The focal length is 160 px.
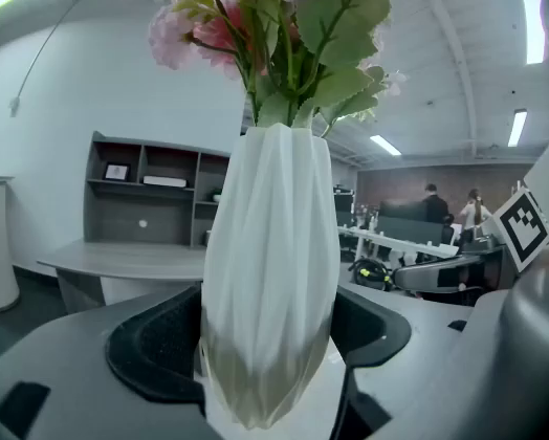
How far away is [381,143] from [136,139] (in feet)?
13.56

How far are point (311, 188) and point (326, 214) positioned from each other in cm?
1.6

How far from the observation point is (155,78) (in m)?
0.62

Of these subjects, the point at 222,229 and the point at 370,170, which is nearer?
the point at 222,229

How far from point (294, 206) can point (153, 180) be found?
35.46 inches

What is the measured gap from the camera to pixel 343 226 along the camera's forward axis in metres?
2.61

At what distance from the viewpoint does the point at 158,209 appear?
2.723 ft

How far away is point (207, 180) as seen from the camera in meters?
0.96

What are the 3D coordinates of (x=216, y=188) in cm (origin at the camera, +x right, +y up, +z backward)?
(-38.3, 21.0, -98.5)

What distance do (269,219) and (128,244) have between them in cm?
105.8

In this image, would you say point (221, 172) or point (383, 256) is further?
point (383, 256)

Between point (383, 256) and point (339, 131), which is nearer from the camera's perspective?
point (383, 256)

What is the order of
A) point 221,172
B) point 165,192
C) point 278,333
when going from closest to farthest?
point 278,333
point 165,192
point 221,172

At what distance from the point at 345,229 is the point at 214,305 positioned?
2.79m

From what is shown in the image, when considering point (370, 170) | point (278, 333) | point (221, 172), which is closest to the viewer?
point (278, 333)

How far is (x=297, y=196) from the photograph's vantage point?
7.7cm

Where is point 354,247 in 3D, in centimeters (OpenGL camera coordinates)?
(191.4, -67.4, -360.2)

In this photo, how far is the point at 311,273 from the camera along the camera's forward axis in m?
0.08

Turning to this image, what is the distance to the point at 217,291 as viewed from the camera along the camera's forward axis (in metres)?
0.08

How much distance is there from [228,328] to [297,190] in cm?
8.0

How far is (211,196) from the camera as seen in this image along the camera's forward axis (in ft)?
3.22

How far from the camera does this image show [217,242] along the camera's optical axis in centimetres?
8.0

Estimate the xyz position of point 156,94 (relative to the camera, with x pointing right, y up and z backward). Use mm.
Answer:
(-728, 785, -660)
